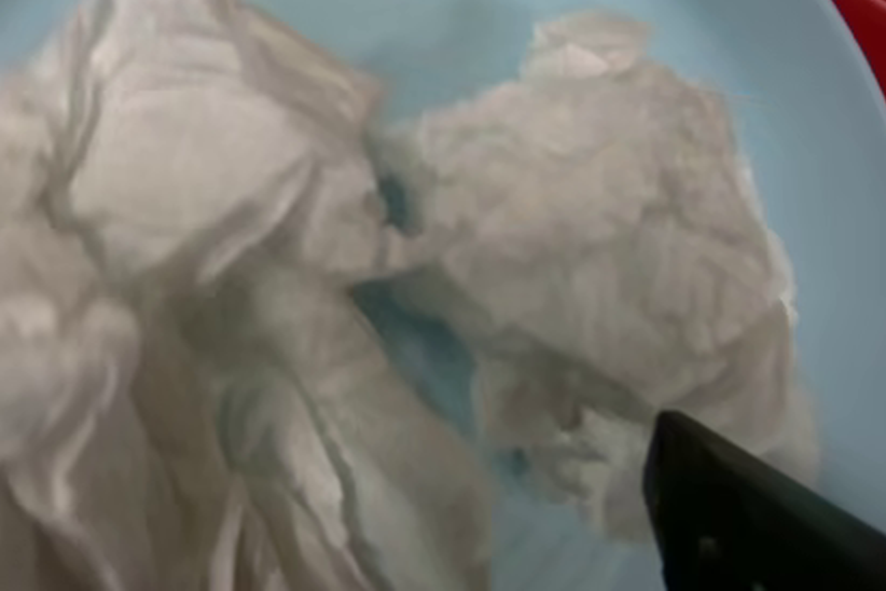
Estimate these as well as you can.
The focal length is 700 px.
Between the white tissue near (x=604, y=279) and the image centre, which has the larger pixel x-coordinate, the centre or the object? the object
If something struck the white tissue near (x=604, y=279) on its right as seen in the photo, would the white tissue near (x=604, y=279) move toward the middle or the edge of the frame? the middle
